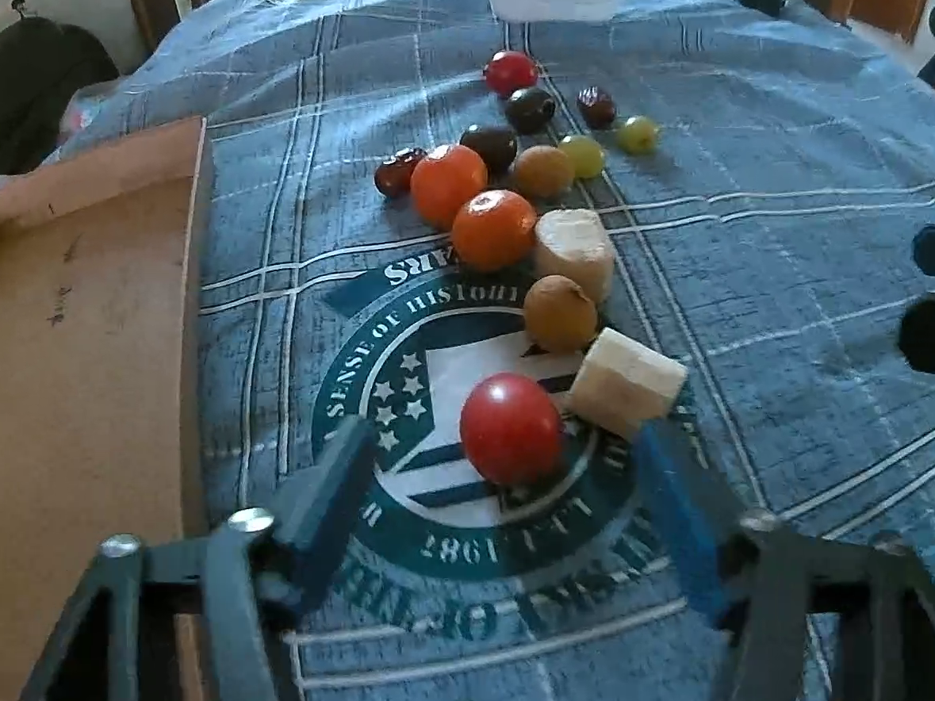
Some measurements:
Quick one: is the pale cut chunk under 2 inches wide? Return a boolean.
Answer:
True
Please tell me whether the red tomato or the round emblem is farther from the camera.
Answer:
The round emblem
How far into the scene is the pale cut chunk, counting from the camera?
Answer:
5.6 inches
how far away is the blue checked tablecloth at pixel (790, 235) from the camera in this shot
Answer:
8.7 inches
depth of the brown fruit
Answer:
6.5 inches
